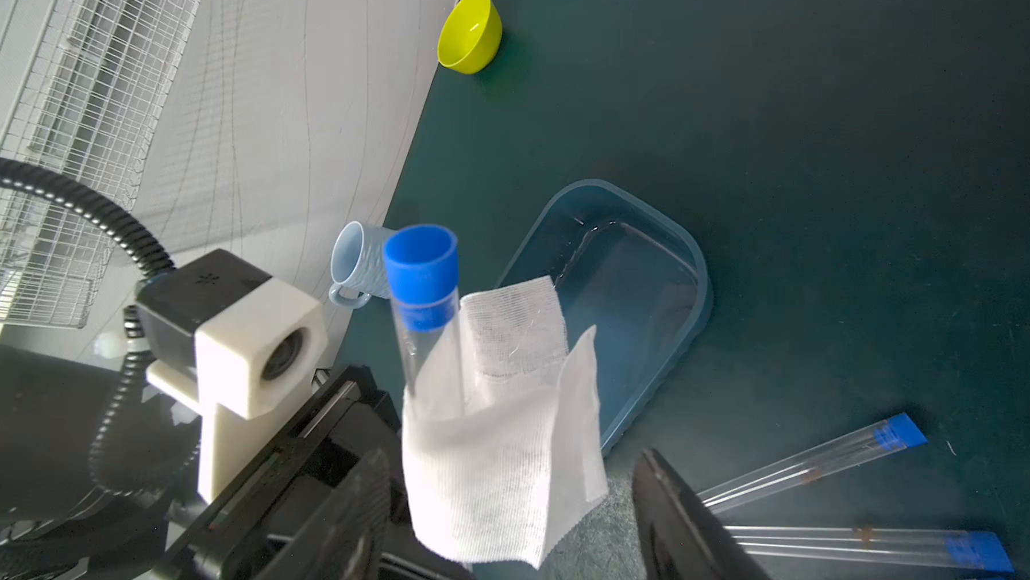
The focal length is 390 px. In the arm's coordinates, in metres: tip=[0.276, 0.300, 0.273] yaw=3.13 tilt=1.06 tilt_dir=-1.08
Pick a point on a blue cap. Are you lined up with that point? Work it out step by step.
Blue cap: at (899, 434)
Going straight down, the gripper lands at: (739, 451)
Offset right in the image ≈ 0.086 m
Offset up in the image ≈ 0.010 m
Image right, in the arm's axes = (cos(yaw), sin(yaw)) = (cos(3.13), sin(3.13)) = (-1.000, 0.012)
Image up, in the arm's axes = (-sin(yaw), cos(yaw)) = (-0.012, -1.000)
Move = offset right * image right + offset up * image up = 0.086 * (-1.000, 0.012) + 0.010 * (-0.012, -1.000) = (-0.086, -0.009) m
Target = tip + move = (0.276, 0.300) + (-0.086, -0.009) = (0.190, 0.291) m
Length of the move = sqrt((-0.086)^2 + (-0.009)^2) = 0.086 m
Lined up (within 0.02 m)? 0.086 >= 0.02, so no
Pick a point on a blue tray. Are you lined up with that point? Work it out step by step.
Blue tray: at (623, 261)
Going straight down, the gripper lands at: (739, 451)
Offset right in the image ≈ -0.065 m
Offset up in the image ≈ 0.150 m
Image right, in the arm's axes = (cos(yaw), sin(yaw)) = (cos(3.13), sin(3.13)) = (-1.000, 0.012)
Image up, in the arm's axes = (-sin(yaw), cos(yaw)) = (-0.012, -1.000)
Move = offset right * image right + offset up * image up = -0.065 * (-1.000, 0.012) + 0.150 * (-0.012, -1.000) = (0.063, -0.151) m
Target = tip + move = (0.276, 0.300) + (0.063, -0.151) = (0.339, 0.149) m
Length of the move = sqrt(0.063^2 + (-0.151)^2) = 0.164 m
Lined up (within 0.02 m)? 0.164 >= 0.02, so no
